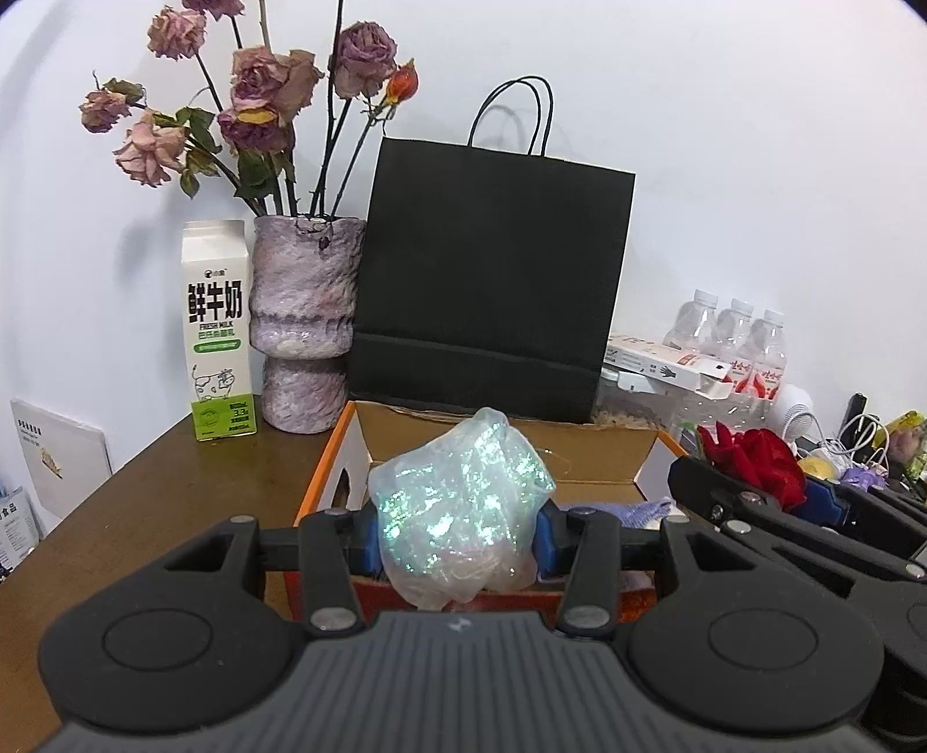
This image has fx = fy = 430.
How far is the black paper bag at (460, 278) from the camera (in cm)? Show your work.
True size ≈ 25.1 cm
Endpoints: (361, 263), (613, 303)
Size in the image = √((613 - 361)² + (303 - 263)²) = 255 px
Depth = focal length · true size / size in the image = 430 · 25.1 / 255 = 42.3 cm
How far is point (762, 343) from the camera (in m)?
0.491
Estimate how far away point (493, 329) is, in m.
0.424
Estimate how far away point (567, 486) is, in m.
0.442
